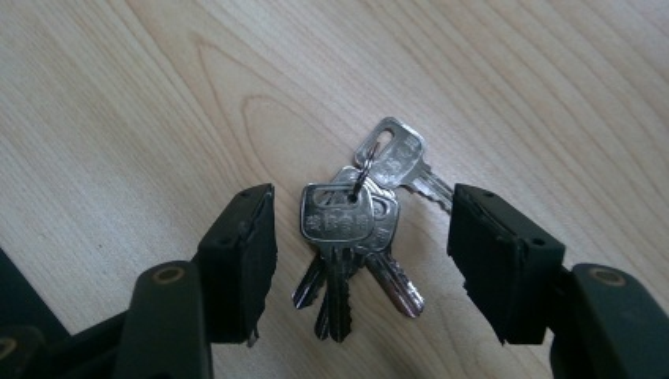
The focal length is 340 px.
Camera distance of pixel (235, 330)? Reply in plain English.

Its depth is about 2.8 in.

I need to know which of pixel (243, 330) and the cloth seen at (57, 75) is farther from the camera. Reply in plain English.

No cloth in view, so I can't say.

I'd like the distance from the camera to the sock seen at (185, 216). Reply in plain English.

This photo doesn't show any sock.

Locate a light wood tabletop with one point.

(142, 103)

